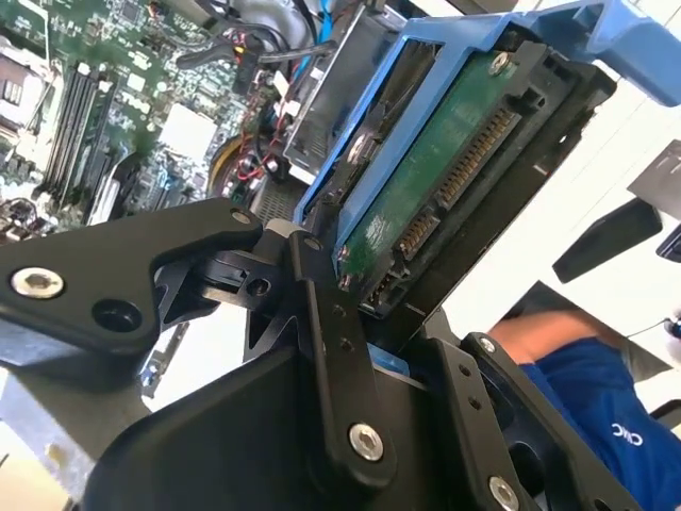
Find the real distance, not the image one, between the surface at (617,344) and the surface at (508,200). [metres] Best guess: 0.994 metres.
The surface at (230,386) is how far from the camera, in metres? The surface at (230,386) sits about 0.069 metres away.
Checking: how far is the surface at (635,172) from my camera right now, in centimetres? About 47.9 centimetres.
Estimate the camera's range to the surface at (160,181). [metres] Around 0.441 metres.
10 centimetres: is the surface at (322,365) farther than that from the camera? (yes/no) No.
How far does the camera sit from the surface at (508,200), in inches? Roughly 3.6 inches from the viewpoint.
